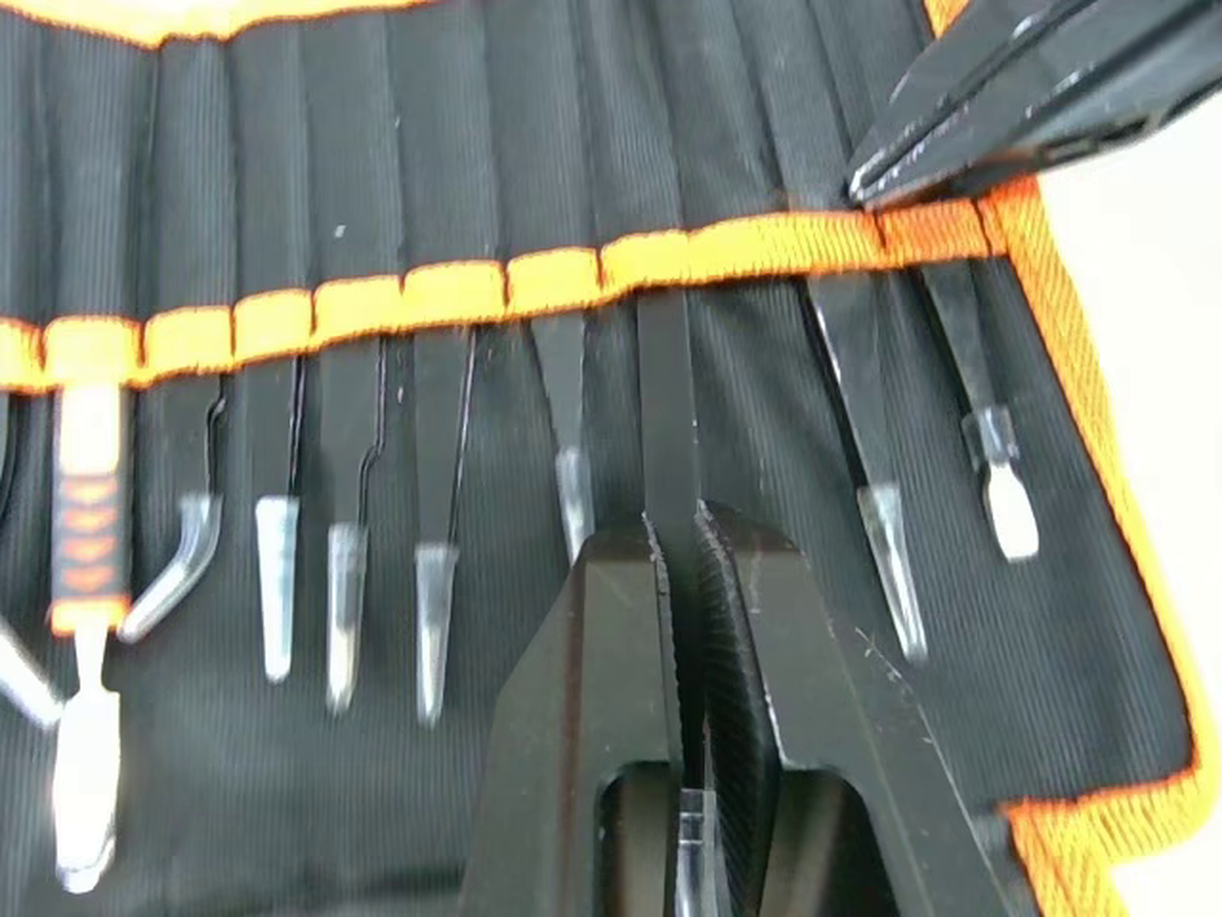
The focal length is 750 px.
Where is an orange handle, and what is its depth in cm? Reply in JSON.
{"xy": [90, 545], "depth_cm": 11.4}
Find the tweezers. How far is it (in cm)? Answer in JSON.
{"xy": [1033, 85], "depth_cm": 10.5}
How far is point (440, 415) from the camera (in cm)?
11.9
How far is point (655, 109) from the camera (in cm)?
13.1
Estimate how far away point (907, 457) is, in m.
0.113
